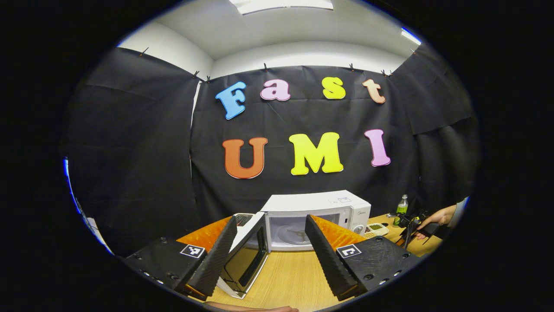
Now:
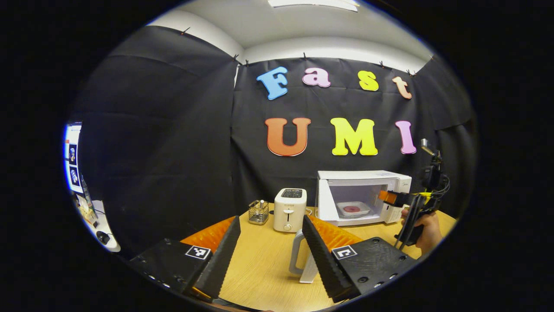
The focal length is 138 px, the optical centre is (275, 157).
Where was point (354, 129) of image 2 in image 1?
[315, 145]
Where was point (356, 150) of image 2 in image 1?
[318, 167]
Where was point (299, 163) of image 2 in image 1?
[257, 185]
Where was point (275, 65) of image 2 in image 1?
[234, 80]
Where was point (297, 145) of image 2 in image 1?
[254, 167]
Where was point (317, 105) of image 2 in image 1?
[275, 122]
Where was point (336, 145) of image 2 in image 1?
[295, 165]
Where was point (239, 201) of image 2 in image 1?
[206, 221]
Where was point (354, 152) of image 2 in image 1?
[315, 170]
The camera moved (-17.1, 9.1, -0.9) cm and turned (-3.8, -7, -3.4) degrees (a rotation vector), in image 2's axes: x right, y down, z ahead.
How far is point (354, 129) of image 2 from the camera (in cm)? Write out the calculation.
Match in image 1: (315, 145)
Lens distortion: too large to triangulate
Depth: about 79.3 cm
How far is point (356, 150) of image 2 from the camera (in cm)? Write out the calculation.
Match in image 1: (318, 167)
Lens distortion: too large to triangulate
Depth: about 78.2 cm
